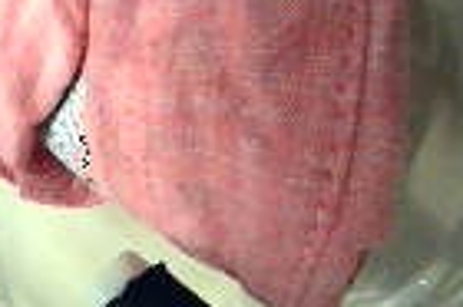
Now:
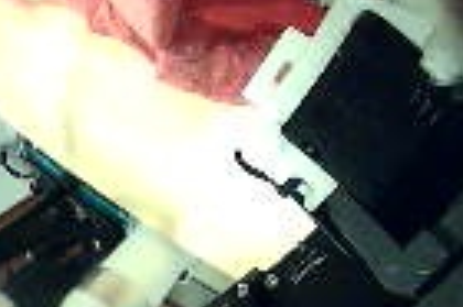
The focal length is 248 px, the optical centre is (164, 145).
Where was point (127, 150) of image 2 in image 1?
out of view
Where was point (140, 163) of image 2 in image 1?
out of view
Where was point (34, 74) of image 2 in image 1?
out of view
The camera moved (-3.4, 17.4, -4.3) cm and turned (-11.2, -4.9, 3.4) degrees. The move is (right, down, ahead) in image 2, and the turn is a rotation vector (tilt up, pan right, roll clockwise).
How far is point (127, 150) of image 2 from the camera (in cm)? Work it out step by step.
In image 1: out of view, so can't triangulate
Estimated depth ≈ 29.6 cm
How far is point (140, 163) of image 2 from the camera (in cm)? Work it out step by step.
In image 1: out of view, so can't triangulate
Estimated depth ≈ 29.3 cm
